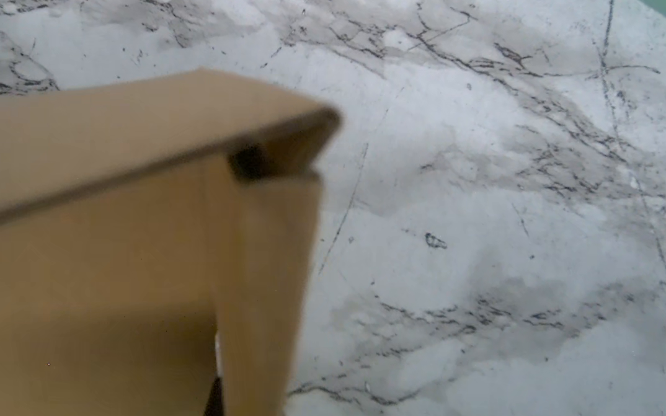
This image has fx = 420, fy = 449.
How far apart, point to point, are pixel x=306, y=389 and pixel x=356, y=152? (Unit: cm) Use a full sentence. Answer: The Euclidean distance from pixel x=306, y=389 to pixel x=356, y=152 measures 8.7 centimetres.
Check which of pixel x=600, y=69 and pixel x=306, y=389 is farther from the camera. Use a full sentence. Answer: Out of pixel x=600, y=69 and pixel x=306, y=389, the one further from the camera is pixel x=600, y=69.
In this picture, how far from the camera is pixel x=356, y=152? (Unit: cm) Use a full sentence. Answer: Pixel x=356, y=152 is at a depth of 17.6 centimetres.
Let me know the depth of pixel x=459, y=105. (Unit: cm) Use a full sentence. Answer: The picture puts pixel x=459, y=105 at a depth of 19.3 centimetres.
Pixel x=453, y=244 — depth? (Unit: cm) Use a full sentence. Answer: Along the camera's viewing axis, pixel x=453, y=244 is 18.0 centimetres out.
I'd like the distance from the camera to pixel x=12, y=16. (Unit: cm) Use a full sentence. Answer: From the viewpoint of this photo, pixel x=12, y=16 is 14.7 centimetres away.
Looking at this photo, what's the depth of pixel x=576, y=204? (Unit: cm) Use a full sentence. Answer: Pixel x=576, y=204 is at a depth of 19.8 centimetres.
